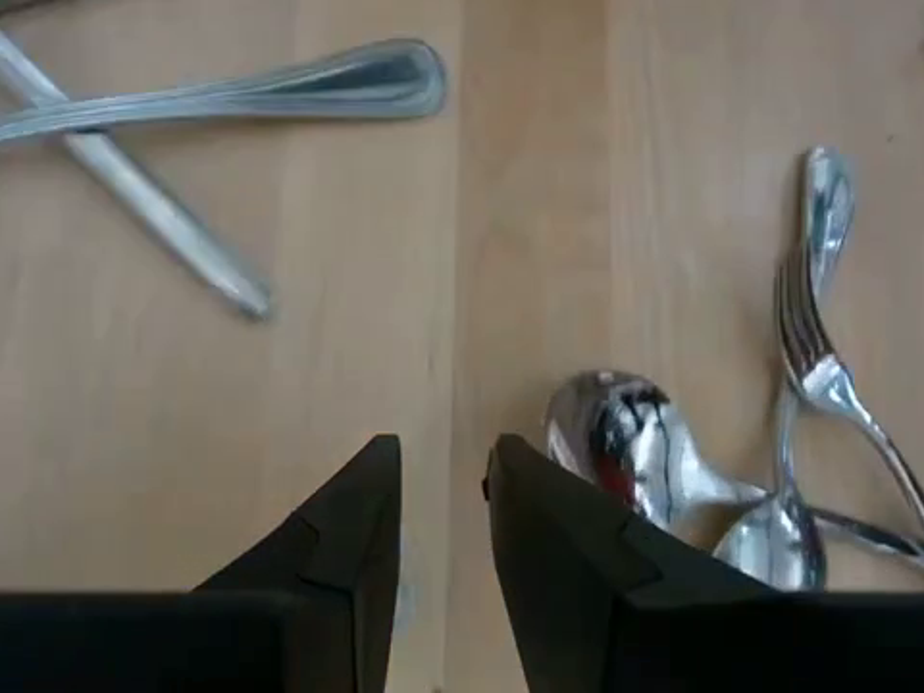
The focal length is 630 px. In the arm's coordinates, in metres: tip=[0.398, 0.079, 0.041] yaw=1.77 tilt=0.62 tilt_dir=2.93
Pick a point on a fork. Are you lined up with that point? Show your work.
Fork: pixel (826, 387)
Going straight down, the gripper lands at: (391, 467)
Offset right in the image ~ 0.138 m
Offset up in the image ~ 0.024 m
Image right, in the arm's axes = (cos(yaw), sin(yaw)) = (cos(1.77), sin(1.77)) = (-0.198, 0.980)
Image up, in the arm's axes = (-sin(yaw), cos(yaw)) = (-0.980, -0.198)
Move = offset right * image right + offset up * image up = 0.138 * (-0.198, 0.980) + 0.024 * (-0.980, -0.198) = (-0.051, 0.130) m
Goal = tip + move = (0.398, 0.079) + (-0.051, 0.130) = (0.347, 0.209) m
Distance to move = sqrt((-0.051)**2 + 0.130**2) = 0.140 m
Lined up (within 0.02 m)? 0.140 >= 0.02, so no
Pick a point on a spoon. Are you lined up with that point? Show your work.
Spoon: pixel (624, 434)
Going straight down, the gripper lands at: (391, 467)
Offset right in the image ~ 0.053 m
Offset up in the image ~ 0.008 m
Image right, in the arm's axes = (cos(yaw), sin(yaw)) = (cos(1.77), sin(1.77)) = (-0.198, 0.980)
Image up, in the arm's axes = (-sin(yaw), cos(yaw)) = (-0.980, -0.198)
Move = offset right * image right + offset up * image up = 0.053 * (-0.198, 0.980) + 0.008 * (-0.980, -0.198) = (-0.018, 0.050) m
Goal = tip + move = (0.398, 0.079) + (-0.018, 0.050) = (0.380, 0.129) m
Distance to move = sqrt((-0.018)**2 + 0.050**2) = 0.053 m
Lined up (within 0.02 m)? 0.053 >= 0.02, so no
